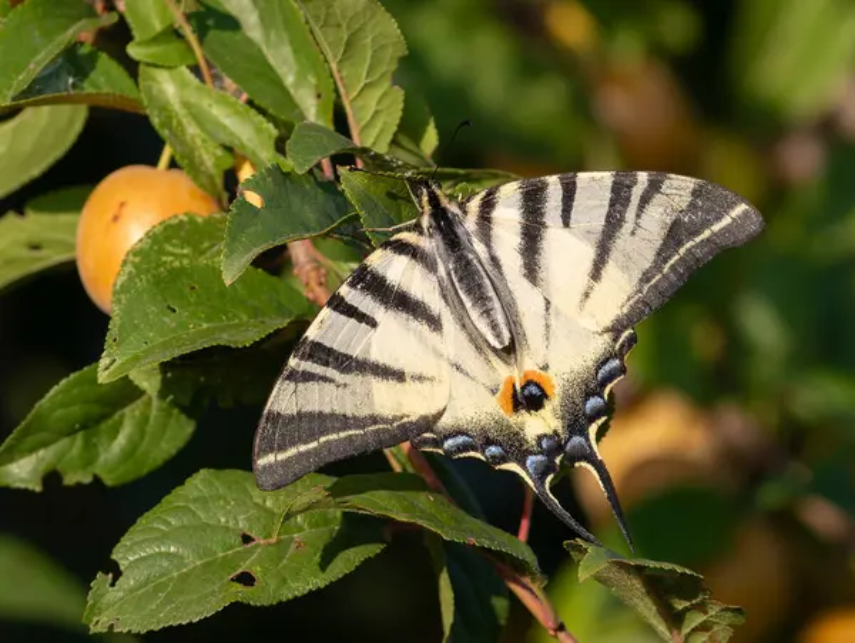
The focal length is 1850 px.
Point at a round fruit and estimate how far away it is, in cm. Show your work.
Location: (128, 220)
Edge pixels: (77, 271), (180, 170)
Apparent span = sqrt((180 - 77)^2 + (271 - 170)^2) = 144 px
True span: about 1.9 cm
Depth = focal length * true span / apparent span = 1850 * 1.9 / 144 = 24.4 cm
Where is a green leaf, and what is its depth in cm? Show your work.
Location: (227, 553)
Edge pixels: (93, 588), (378, 522)
Apparent span = sqrt((378 - 93)^2 + (588 - 522)^2) = 293 px
True span: about 3.5 cm
Depth = focal length * true span / apparent span = 1850 * 3.5 / 293 = 22.1 cm
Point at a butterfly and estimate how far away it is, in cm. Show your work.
Location: (498, 325)
Edge pixels: (254, 454), (737, 197)
Apparent span = sqrt((737 - 254)^2 + (454 - 197)^2) = 547 px
True span: about 6.9 cm
Depth = focal length * true span / apparent span = 1850 * 6.9 / 547 = 23.3 cm
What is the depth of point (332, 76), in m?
0.244
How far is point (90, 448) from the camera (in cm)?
24.5
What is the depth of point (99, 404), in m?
0.243
